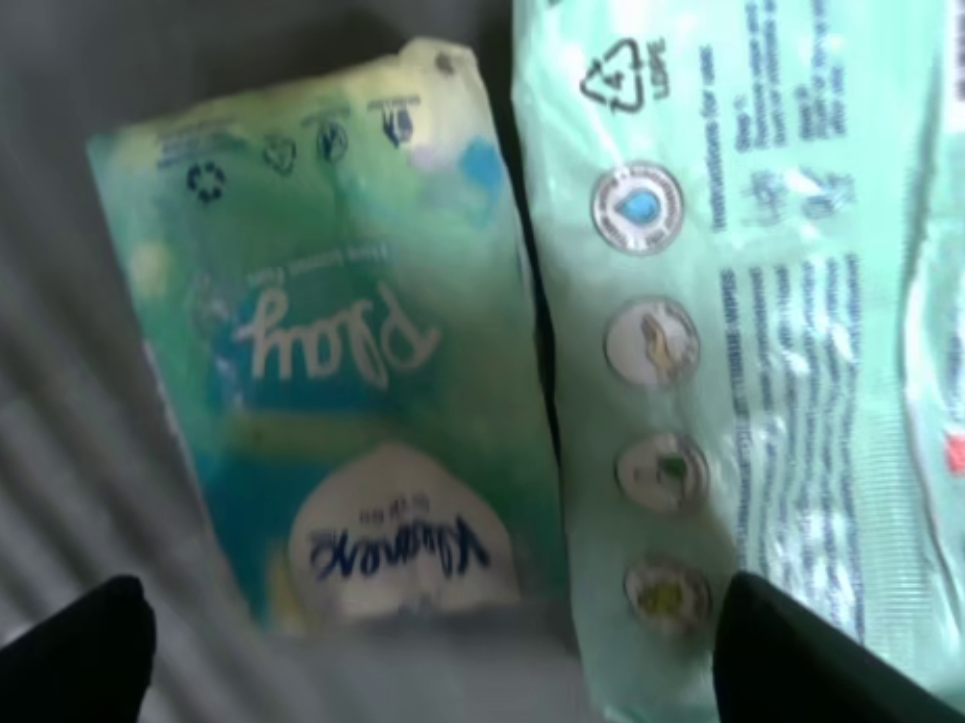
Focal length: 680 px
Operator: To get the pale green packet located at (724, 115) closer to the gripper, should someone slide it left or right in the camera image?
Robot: left
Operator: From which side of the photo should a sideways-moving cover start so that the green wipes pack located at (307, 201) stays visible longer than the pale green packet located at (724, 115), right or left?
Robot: right
